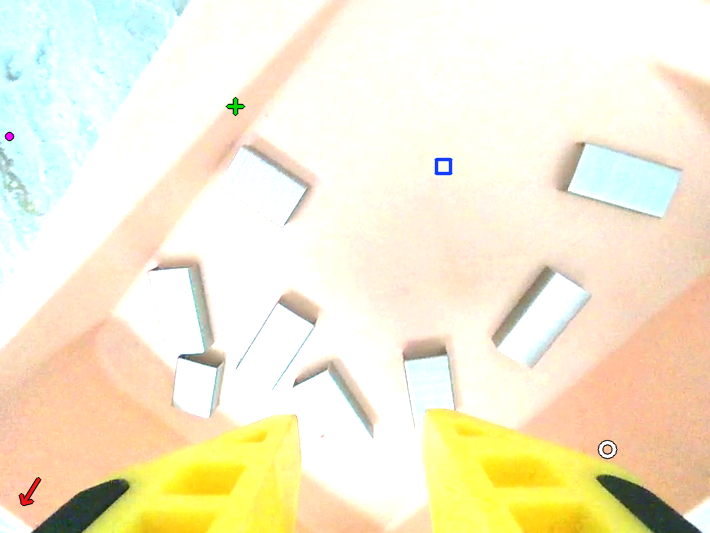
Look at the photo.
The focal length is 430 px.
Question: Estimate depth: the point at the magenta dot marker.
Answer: approx. 4.7 inches

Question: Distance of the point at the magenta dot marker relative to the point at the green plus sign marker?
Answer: approx. 2.8 inches

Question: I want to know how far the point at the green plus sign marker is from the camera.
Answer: approx. 4.0 inches

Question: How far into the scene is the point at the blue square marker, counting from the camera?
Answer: approx. 4.4 inches

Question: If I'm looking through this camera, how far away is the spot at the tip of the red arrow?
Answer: approx. 3.9 inches

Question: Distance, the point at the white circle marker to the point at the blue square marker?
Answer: approx. 3.2 inches

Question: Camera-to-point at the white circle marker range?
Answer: approx. 4.2 inches

